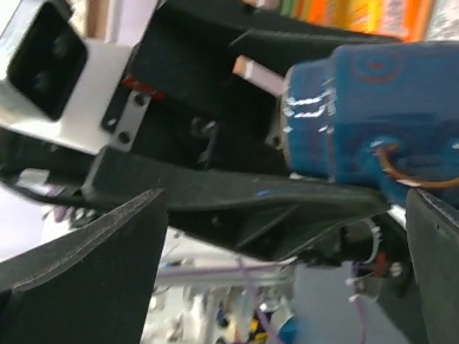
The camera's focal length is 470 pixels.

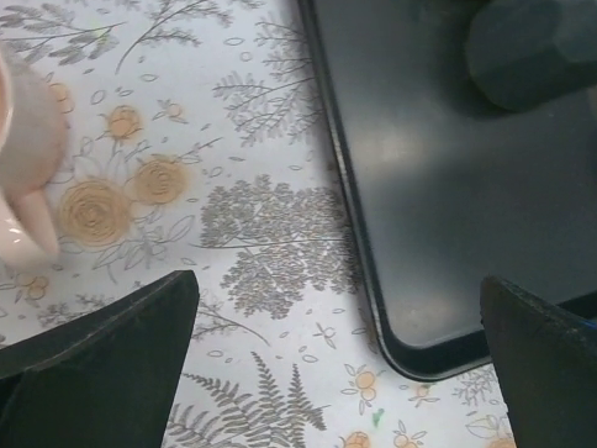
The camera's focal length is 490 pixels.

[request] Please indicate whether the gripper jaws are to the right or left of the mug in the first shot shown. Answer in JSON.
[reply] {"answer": "left"}
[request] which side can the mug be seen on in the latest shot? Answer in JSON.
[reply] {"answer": "left"}
